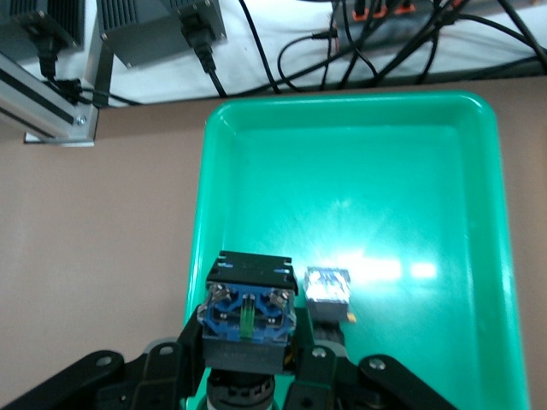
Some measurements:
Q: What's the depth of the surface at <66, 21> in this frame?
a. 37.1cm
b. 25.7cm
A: a. 37.1cm
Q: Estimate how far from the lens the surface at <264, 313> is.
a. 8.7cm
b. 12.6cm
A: b. 12.6cm
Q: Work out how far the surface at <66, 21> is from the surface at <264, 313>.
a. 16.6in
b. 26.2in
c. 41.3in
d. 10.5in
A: a. 16.6in
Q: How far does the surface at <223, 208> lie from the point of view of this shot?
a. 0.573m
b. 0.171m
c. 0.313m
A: c. 0.313m
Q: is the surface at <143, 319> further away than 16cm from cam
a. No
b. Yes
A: b. Yes
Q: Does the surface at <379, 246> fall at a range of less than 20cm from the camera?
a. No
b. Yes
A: a. No
